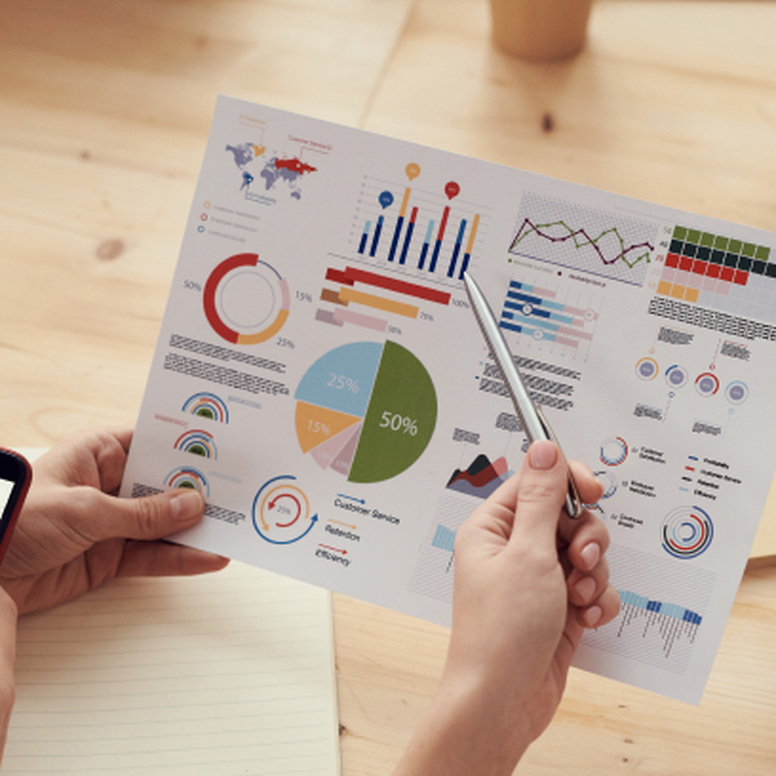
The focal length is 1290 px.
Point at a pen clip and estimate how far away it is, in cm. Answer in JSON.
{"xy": [573, 487], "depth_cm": 57.4}
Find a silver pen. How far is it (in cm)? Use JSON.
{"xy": [518, 385], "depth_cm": 58.4}
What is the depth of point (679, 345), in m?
0.59
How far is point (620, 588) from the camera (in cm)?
60.4
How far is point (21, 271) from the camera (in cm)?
75.4
